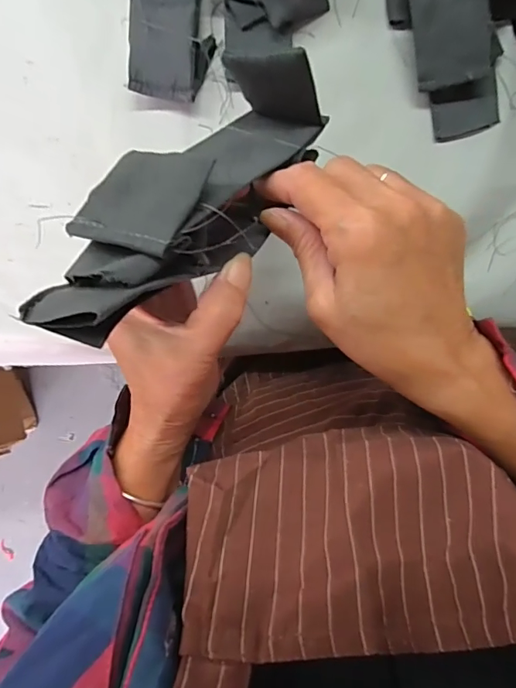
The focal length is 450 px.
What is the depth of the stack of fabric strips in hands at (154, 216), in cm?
19.1
